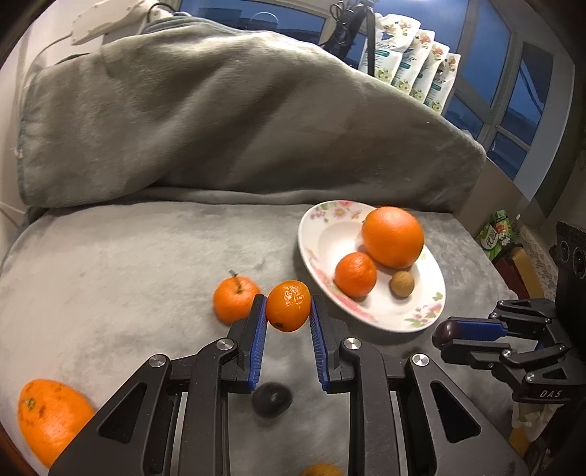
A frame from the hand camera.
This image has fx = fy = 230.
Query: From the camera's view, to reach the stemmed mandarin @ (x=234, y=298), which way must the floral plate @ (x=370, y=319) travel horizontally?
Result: Left.
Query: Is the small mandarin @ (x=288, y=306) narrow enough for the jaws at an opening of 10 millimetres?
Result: Nope.
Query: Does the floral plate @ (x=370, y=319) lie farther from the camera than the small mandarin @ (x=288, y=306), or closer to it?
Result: Farther.
